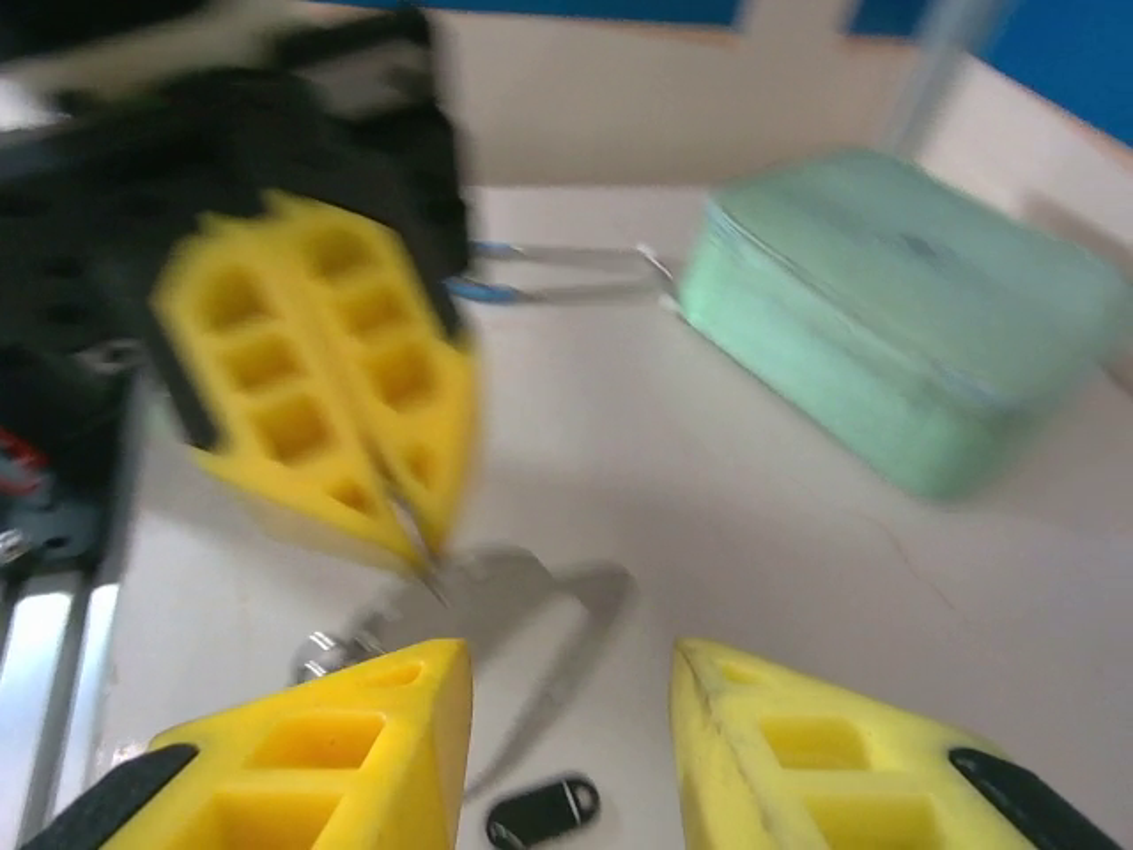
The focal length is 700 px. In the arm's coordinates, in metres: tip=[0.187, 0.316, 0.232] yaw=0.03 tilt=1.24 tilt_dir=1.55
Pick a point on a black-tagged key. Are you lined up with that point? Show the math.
Black-tagged key: at (560, 806)
Going straight down, the gripper lands: below the image
Offset right in the image: about 0.028 m
Offset up in the image: about 0.044 m
Image right, in the arm's axes = (cos(yaw), sin(yaw)) = (cos(0.03), sin(0.03)) = (1.000, 0.030)
Image up, in the arm's axes = (-sin(yaw), cos(yaw)) = (-0.030, 1.000)
Move = offset right * image right + offset up * image up = 0.028 * (1.000, 0.030) + 0.044 * (-0.030, 1.000) = (0.027, 0.045) m
Target = tip + move = (0.187, 0.316) + (0.027, 0.045) = (0.214, 0.361) m
Distance to move = sqrt(0.027^2 + 0.045^2) = 0.052 m
Lined up (within 0.02 m)? 0.052 >= 0.02, so no
